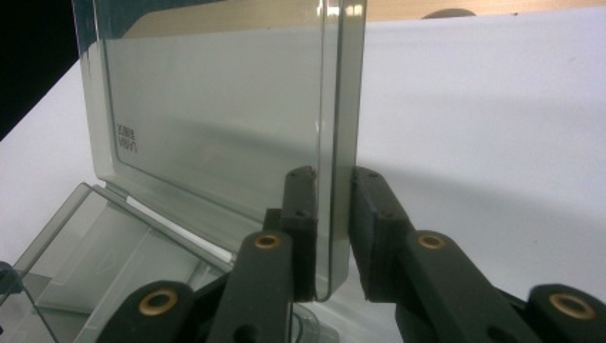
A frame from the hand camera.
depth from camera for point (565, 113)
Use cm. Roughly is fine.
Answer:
Approx. 14 cm.
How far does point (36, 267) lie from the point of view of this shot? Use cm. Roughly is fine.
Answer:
Approx. 19 cm.
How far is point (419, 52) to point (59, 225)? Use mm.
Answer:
Approx. 262 mm.
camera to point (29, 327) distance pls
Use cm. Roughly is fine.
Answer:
Approx. 16 cm.
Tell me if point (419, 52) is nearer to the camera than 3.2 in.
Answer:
Nope.
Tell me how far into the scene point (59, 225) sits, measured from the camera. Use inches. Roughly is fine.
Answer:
Approx. 8 in.
